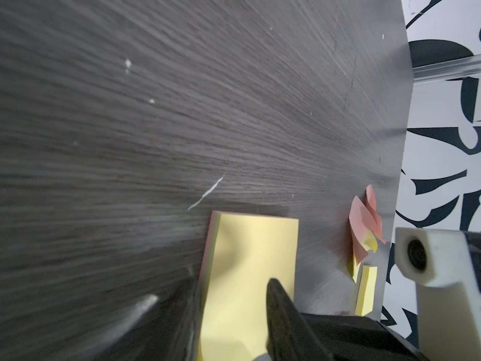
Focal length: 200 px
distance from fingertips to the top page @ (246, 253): 19 mm
